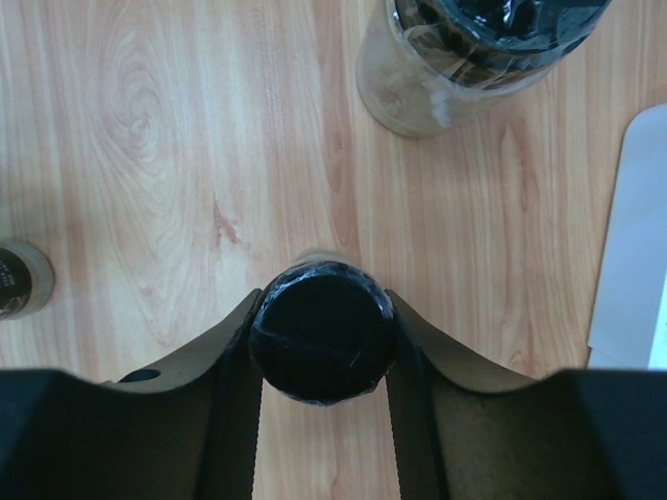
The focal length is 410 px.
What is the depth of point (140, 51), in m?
0.199
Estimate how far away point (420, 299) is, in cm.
22.0
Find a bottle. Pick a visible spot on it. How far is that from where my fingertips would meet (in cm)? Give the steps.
Where the fingertips would meet: at (326, 303), depth ≈ 14.9 cm
Bottle: at (26, 271), depth ≈ 19.0 cm
Ahead = object depth - fingertip depth = 19.0 - 14.9 = 4.1 cm
Right of the fingertips ≈ -14.3 cm
Down from the fingertips ≈ -0.9 cm
Distance = sqrt(ahead^2 + right^2 + down^2) = sqrt(4.1^2 + (-14.3)^2 + (-0.9)^2) = 14.9 cm
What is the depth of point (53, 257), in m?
0.206
